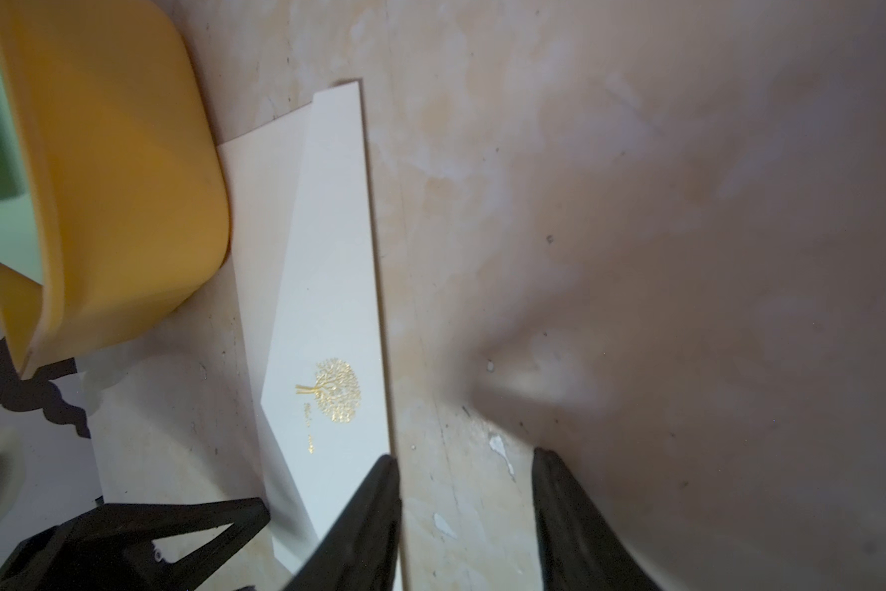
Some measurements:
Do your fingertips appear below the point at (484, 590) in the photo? no
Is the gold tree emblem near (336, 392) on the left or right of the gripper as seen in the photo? left
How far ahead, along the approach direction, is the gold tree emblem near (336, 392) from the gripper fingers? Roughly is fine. 0.05 m
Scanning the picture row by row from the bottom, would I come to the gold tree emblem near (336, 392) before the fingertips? no
